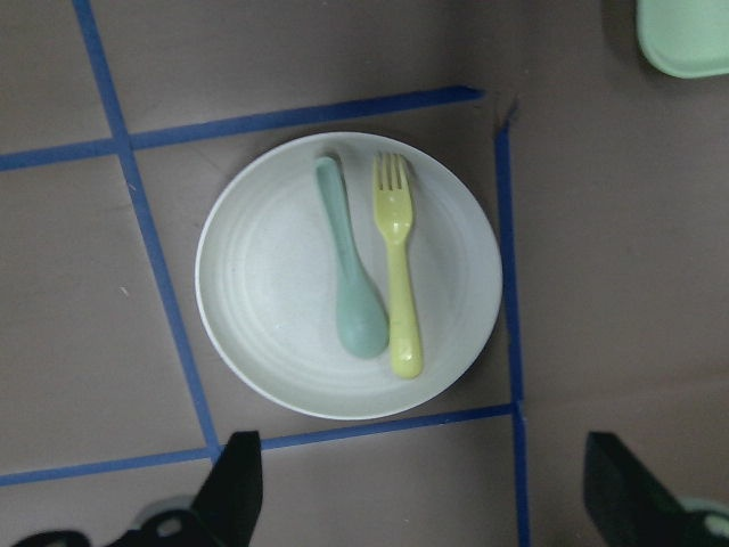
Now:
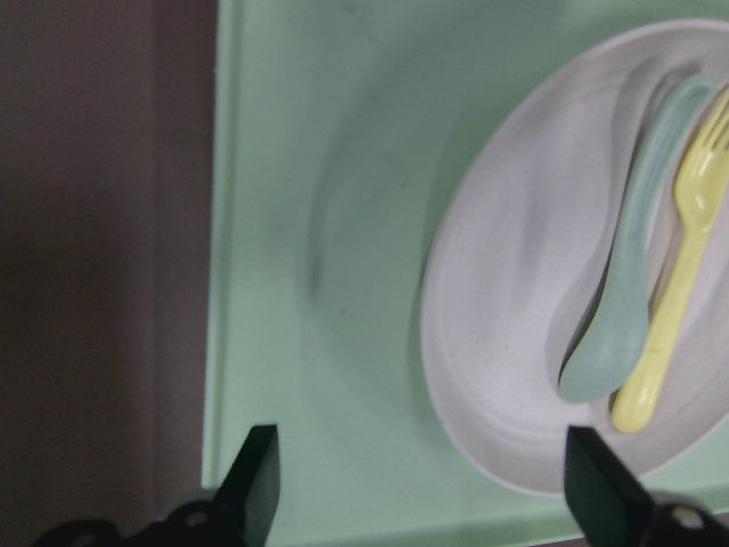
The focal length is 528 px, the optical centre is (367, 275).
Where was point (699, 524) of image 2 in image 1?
on the gripper
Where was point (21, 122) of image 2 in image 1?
out of view
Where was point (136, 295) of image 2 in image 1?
out of view
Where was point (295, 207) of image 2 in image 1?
out of view
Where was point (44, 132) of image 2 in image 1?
out of view
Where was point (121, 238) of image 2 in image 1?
out of view
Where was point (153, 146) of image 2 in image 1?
out of view
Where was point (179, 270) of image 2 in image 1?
out of view
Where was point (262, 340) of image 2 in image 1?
out of view
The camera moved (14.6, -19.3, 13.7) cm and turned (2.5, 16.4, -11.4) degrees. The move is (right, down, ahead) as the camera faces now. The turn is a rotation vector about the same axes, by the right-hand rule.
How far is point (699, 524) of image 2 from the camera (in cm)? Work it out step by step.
Same point in image 1: it moves with the camera, so can't triangulate
Estimated depth ≈ 10.1 cm
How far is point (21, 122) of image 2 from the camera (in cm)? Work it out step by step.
Same point in image 1: out of view, so can't triangulate
Estimated depth ≈ 17.1 cm
